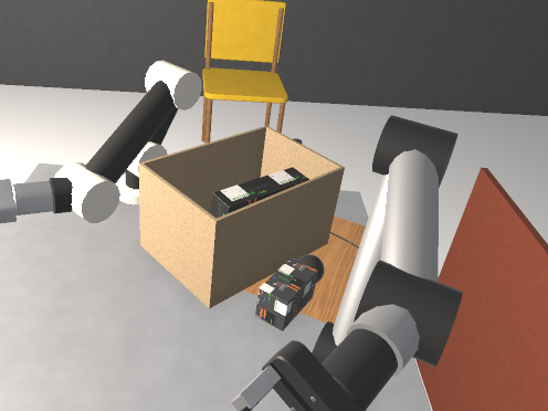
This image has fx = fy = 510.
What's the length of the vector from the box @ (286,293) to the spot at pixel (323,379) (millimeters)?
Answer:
~541 millimetres
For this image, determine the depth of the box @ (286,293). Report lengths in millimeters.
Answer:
~1006 millimetres
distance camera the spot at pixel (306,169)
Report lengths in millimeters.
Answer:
~1256 millimetres
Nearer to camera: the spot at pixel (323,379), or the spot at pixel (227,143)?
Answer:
The spot at pixel (323,379)
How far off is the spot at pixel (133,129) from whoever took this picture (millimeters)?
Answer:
~1170 millimetres
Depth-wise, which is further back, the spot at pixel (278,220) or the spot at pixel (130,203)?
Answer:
The spot at pixel (130,203)
